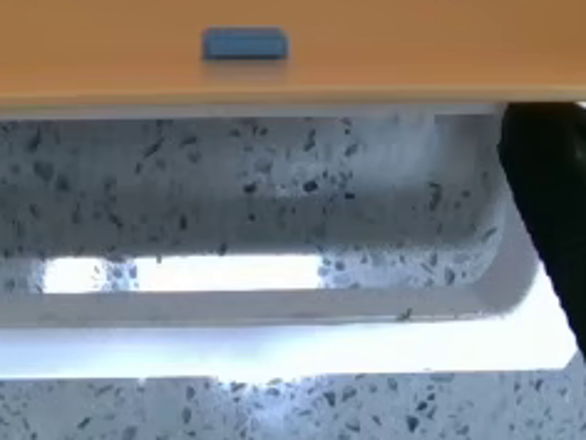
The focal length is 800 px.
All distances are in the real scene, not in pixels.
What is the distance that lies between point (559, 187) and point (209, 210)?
91mm

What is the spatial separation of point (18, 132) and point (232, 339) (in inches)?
2.54

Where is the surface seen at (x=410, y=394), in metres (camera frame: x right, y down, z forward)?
(0.027, 0.042, 0.208)

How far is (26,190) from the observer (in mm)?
174

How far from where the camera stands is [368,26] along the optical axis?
167 mm

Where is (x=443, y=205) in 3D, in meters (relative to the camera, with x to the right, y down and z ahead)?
(0.033, -0.004, 0.195)

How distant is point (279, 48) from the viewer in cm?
16.0

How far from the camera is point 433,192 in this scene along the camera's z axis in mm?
193

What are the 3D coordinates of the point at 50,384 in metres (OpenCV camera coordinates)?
(-0.058, 0.040, 0.190)

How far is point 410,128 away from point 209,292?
0.192 ft

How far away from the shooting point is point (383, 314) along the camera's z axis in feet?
0.558

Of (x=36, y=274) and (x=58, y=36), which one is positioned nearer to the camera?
(x=58, y=36)

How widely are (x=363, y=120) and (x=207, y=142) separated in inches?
1.40

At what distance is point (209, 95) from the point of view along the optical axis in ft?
0.347

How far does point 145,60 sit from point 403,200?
0.237 ft

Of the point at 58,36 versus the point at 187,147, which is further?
the point at 187,147

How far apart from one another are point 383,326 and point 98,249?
0.213 ft

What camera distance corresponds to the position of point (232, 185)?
0.183 meters

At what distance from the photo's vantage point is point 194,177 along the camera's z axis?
7.14 inches

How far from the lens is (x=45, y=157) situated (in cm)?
17.3
